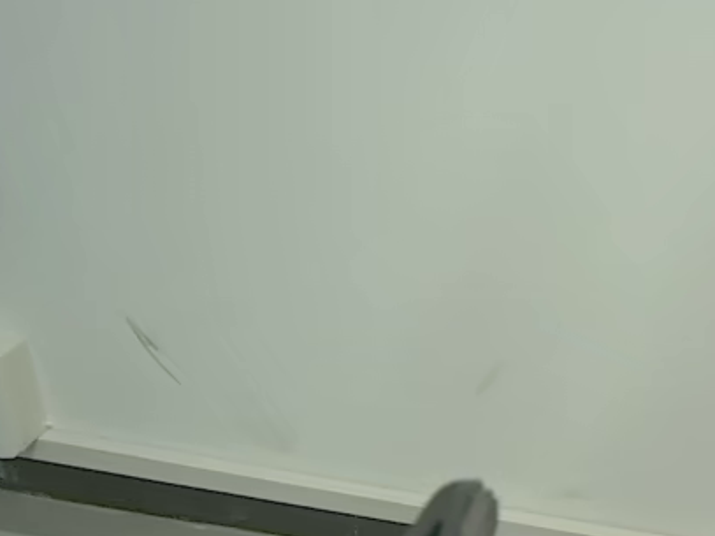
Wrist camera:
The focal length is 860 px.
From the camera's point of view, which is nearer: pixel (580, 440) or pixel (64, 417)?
Pixel (580, 440).
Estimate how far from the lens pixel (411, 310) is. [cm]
63.0 cm.
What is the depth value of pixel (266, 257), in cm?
65.0 cm.
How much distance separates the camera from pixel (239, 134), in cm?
61.5 cm.
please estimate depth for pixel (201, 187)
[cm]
64.1 cm.
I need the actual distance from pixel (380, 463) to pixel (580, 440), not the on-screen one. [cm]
16.4 cm.
